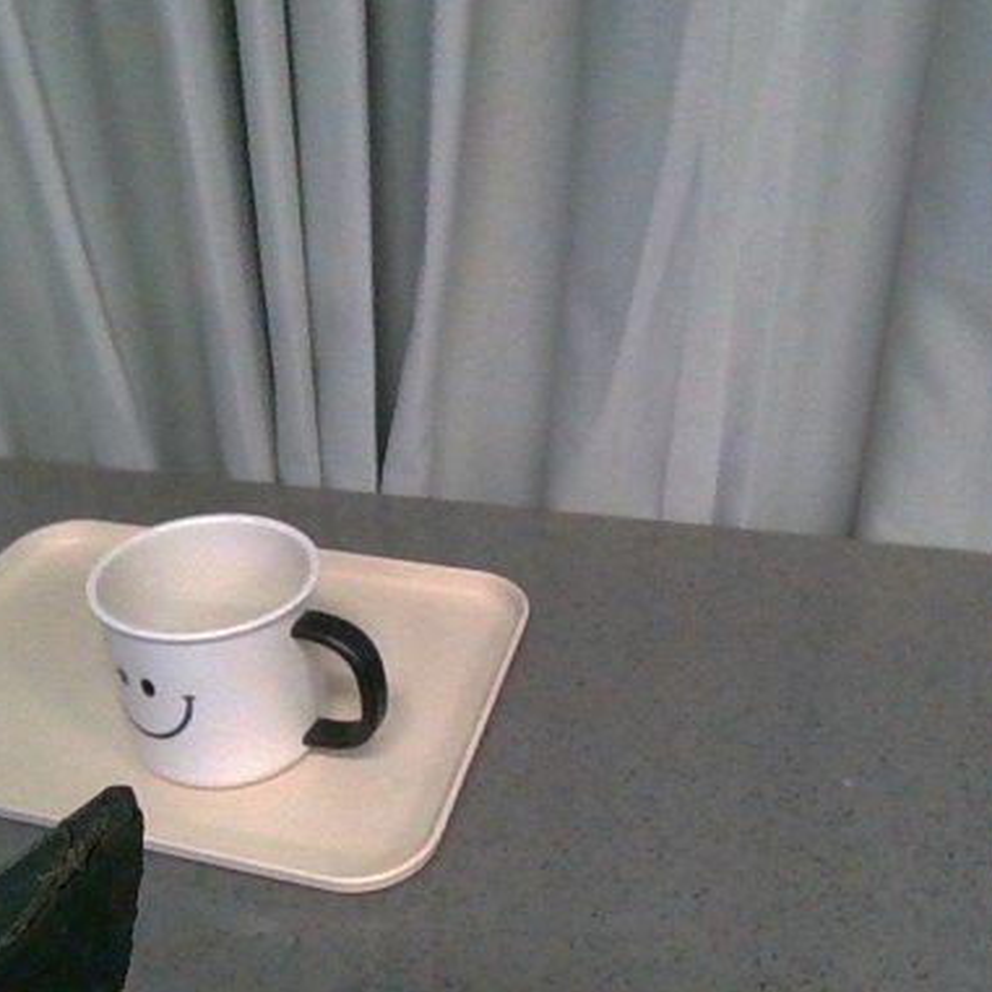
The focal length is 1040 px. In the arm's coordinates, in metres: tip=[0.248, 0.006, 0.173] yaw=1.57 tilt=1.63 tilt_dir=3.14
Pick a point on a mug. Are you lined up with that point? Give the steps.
Mug: pixel (206, 647)
Where the gripper would land if it went straight down: below the image
Offset right in the image ≈ -0.114 m
Offset up in the image ≈ 0.253 m
Image right, in the arm's axes = (cos(yaw), sin(yaw)) = (cos(1.57), sin(1.57)) = (0.001, 1.000)
Image up, in the arm's axes = (-sin(yaw), cos(yaw)) = (-1.000, 0.001)
Move = offset right · image right + offset up · image up = -0.114 · (0.001, 1.000) + 0.253 · (-1.000, 0.001) = (-0.253, -0.114) m
Target = tip + move = (0.248, 0.006) + (-0.253, -0.114) = (-0.005, -0.108) m
Length of the move = √((-0.253)² + (-0.114)²) = 0.277 m
Lined up (within 0.02 m)? 0.277 ≥ 0.02, so no
